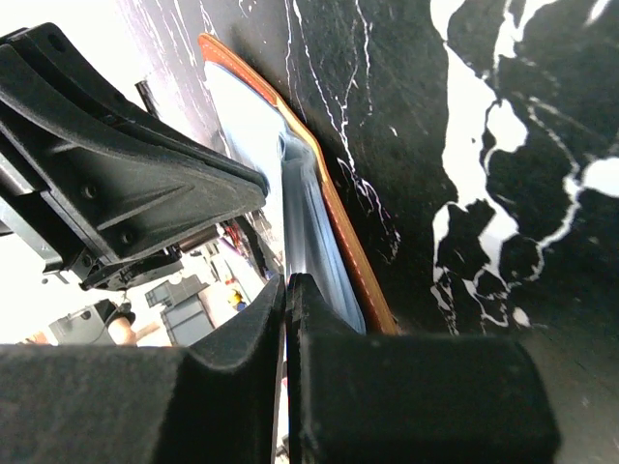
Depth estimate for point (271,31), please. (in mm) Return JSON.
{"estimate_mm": 122}

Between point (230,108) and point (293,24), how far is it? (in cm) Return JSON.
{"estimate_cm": 6.6}

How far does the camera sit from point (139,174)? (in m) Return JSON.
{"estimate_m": 0.170}

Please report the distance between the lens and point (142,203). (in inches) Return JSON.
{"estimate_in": 6.9}

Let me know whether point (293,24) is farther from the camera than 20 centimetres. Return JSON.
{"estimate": false}

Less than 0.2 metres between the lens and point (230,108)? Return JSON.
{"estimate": true}

